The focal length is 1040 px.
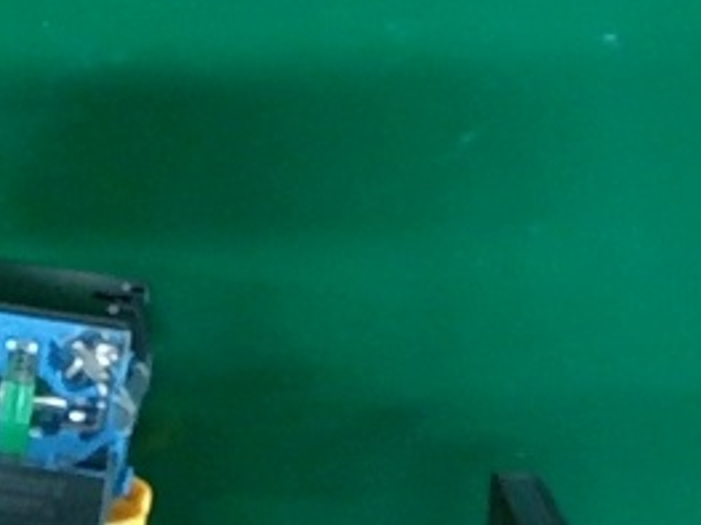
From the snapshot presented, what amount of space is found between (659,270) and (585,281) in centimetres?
1.3

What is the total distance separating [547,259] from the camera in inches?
7.09

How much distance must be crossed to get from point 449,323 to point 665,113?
5.1 centimetres

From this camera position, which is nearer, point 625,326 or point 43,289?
point 43,289

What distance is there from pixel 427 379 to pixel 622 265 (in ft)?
0.126

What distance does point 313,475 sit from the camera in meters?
0.189

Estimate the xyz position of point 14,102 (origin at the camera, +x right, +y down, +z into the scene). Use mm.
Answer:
(-56, -27, 166)

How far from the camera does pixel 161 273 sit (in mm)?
176

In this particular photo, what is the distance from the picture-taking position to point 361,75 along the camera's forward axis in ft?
0.554

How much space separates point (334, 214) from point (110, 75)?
4.4 centimetres

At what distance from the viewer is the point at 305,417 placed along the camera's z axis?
18.5cm

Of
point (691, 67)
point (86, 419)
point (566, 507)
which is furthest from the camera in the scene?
point (566, 507)

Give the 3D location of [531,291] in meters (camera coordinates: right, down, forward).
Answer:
(0.031, 0.004, 0.182)

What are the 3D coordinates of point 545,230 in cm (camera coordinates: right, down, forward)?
(3.3, -0.6, 17.9)

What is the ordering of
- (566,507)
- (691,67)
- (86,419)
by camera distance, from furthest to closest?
(566,507) > (691,67) > (86,419)

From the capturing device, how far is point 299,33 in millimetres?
166

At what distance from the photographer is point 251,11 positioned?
165 millimetres

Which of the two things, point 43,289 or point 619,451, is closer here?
point 43,289

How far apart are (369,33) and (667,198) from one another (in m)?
0.058

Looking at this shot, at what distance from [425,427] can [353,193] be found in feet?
0.144

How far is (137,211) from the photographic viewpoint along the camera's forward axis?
0.173 metres

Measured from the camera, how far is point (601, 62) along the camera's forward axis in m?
0.171
